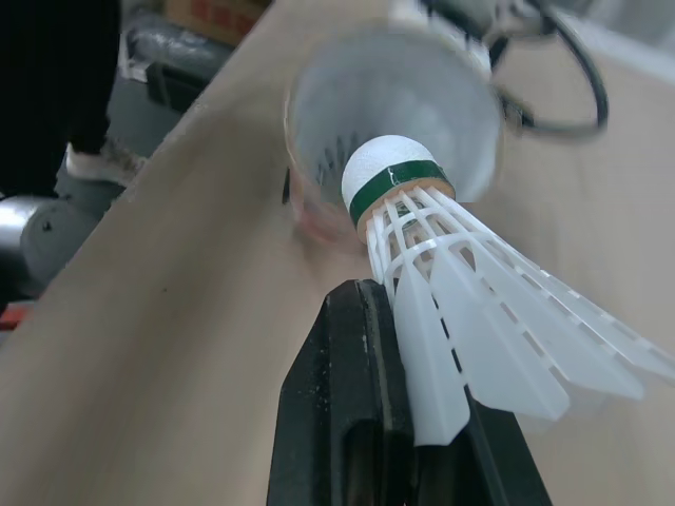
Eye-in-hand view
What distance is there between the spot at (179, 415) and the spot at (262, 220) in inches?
4.9
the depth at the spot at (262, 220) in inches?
10.3
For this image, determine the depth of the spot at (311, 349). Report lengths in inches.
2.7
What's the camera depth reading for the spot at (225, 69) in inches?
13.7
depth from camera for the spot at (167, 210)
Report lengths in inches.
9.9
